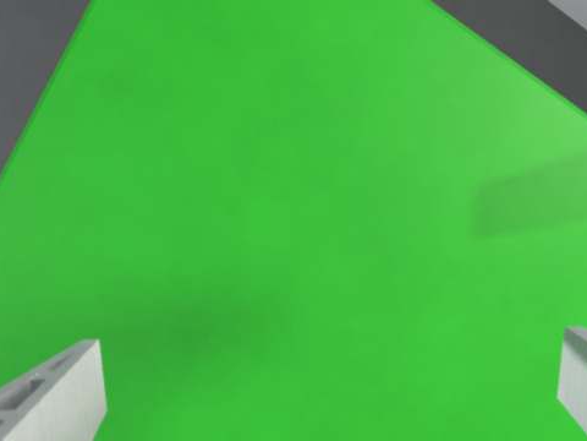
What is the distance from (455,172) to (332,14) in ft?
0.21

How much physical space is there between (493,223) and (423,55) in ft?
0.20

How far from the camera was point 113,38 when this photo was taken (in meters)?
0.15

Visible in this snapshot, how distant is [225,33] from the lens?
6.10 inches

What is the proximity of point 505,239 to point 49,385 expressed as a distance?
0.478 ft

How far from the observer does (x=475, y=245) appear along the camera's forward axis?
0.574ft

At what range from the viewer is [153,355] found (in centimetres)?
17.7

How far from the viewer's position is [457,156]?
16.8 centimetres

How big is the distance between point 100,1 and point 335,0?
0.229ft

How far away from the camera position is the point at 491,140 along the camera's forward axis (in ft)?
0.55

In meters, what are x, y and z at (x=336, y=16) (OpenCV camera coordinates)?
(0.013, -0.062, 0.156)

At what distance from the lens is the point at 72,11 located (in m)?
0.83

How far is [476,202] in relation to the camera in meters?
0.17

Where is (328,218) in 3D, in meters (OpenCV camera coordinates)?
(0.012, -0.001, 0.170)

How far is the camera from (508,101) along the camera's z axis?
165 millimetres

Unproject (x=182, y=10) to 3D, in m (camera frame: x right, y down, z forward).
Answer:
(-0.033, -0.063, 0.153)
